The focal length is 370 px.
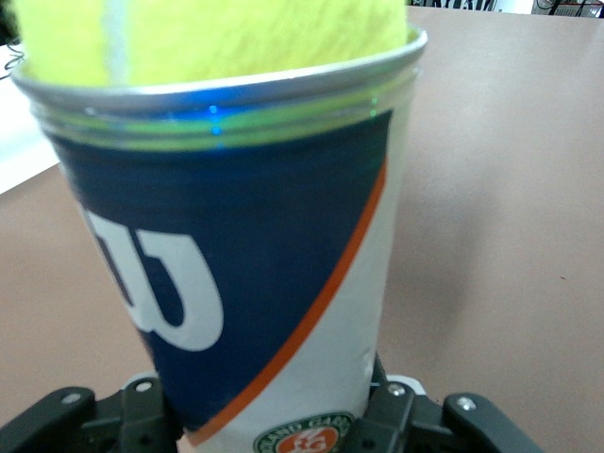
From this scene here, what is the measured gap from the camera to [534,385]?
23.2 cm

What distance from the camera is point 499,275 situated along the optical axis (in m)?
0.299

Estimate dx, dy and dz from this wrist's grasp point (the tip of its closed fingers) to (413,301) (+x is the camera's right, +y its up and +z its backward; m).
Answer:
(0.095, 0.007, -0.119)

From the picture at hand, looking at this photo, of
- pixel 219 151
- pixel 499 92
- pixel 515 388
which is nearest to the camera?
pixel 219 151

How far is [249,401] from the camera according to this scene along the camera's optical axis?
88mm

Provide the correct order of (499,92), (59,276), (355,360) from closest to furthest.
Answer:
(355,360) < (59,276) < (499,92)

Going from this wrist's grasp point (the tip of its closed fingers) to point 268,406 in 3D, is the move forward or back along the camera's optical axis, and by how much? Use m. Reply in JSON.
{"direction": "back", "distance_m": 0.075}

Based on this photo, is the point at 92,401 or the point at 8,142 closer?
the point at 92,401

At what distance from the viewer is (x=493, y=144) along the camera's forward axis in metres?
0.448

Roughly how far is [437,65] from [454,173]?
1.139 feet

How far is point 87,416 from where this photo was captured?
0.105 m

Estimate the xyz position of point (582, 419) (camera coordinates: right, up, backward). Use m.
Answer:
(0.165, -0.112, -0.216)

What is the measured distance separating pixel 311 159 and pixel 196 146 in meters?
0.019

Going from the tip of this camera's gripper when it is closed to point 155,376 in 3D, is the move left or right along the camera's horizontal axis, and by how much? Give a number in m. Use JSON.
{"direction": "left", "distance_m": 0.040}

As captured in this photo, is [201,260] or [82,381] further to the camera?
[82,381]

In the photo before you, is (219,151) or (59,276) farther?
(59,276)

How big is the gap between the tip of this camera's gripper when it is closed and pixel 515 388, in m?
0.164

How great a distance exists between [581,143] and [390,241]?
48.4cm

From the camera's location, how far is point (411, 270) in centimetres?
30.7

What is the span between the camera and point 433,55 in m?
0.697

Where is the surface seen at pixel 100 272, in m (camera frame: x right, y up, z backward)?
(-0.179, -0.037, -0.318)

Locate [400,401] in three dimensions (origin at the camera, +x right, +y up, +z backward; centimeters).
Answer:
(2.9, -5.1, -10.9)

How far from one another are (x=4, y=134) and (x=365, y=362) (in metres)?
0.648

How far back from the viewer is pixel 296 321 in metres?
0.078

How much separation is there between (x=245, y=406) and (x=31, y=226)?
387 millimetres

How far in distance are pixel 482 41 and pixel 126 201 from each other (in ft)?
2.863

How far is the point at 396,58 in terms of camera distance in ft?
0.200
